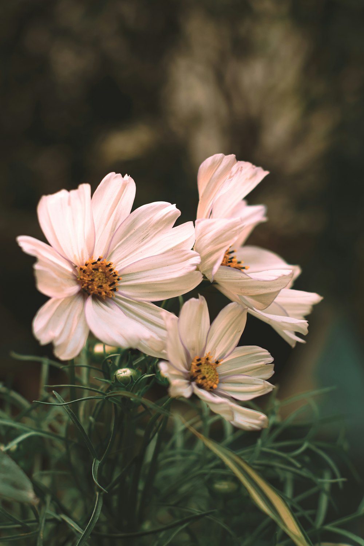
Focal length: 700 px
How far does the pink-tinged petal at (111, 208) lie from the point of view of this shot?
Roughly 27.7 centimeters
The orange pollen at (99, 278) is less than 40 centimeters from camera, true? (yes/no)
Yes
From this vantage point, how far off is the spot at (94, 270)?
Roughly 26.9 centimeters
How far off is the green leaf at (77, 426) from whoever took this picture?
Roughly 26.7 centimeters
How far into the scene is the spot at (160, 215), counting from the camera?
Roughly 27.6 centimeters
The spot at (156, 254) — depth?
Roughly 27.4 centimeters
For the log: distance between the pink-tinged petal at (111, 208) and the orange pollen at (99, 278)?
Roughly 2.9 centimeters
